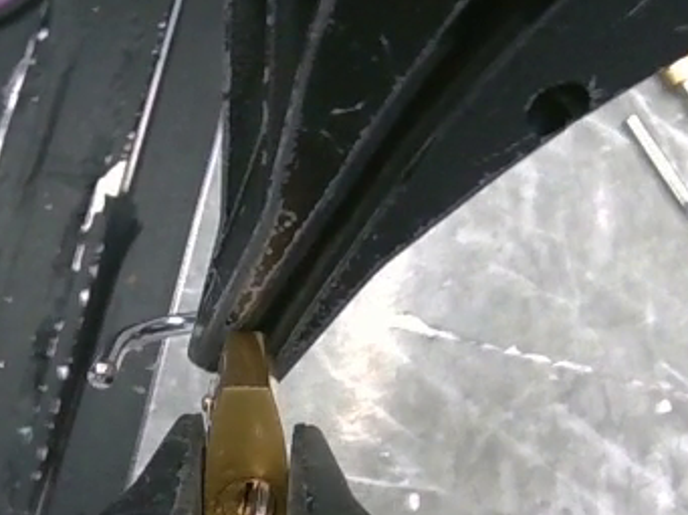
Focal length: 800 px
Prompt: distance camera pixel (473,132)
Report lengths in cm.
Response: 11.6 cm

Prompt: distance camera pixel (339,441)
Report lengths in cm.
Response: 37.8 cm

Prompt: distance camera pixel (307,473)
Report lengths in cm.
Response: 11.2 cm

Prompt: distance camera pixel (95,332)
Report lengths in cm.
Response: 37.5 cm

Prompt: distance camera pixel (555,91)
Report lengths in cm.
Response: 11.1 cm

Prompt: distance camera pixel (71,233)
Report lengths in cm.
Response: 38.2 cm

